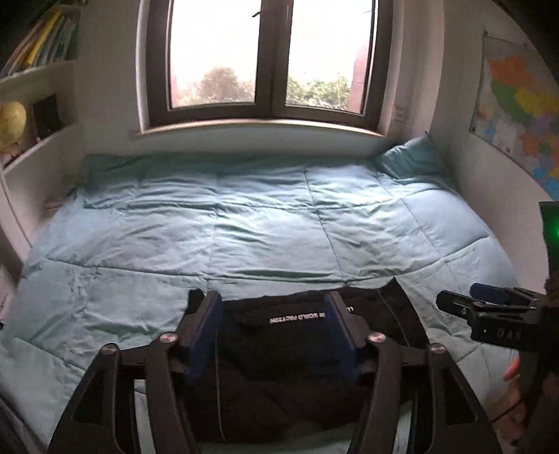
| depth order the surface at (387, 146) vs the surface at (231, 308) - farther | The surface at (387, 146). |
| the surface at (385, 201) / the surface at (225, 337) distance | 81.5 cm. |
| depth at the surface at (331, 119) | 102.2 cm. |
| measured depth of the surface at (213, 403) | 30.1 cm. |
